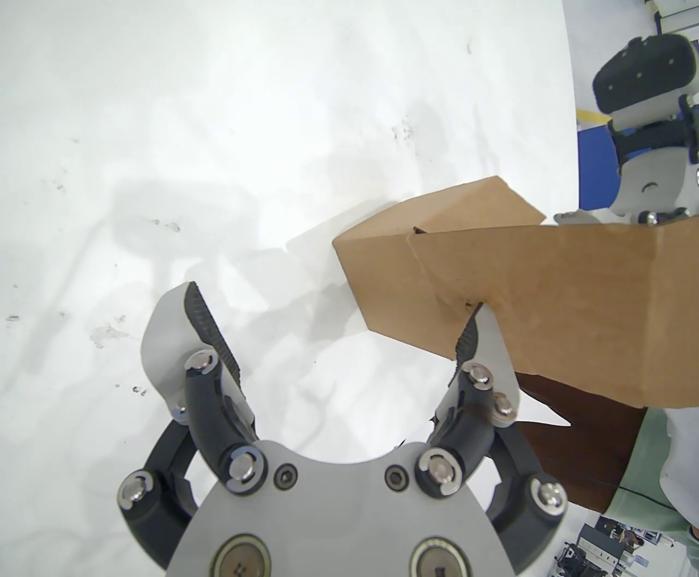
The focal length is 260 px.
Depth to the surface at (179,42), please.
Answer: The camera is 5.0 inches from the surface at (179,42).
Depth to the surface at (431,366), please.
Answer: The camera is 10.7 inches from the surface at (431,366).
Depth to the surface at (225,270), please.
Answer: The camera is 6.2 inches from the surface at (225,270).
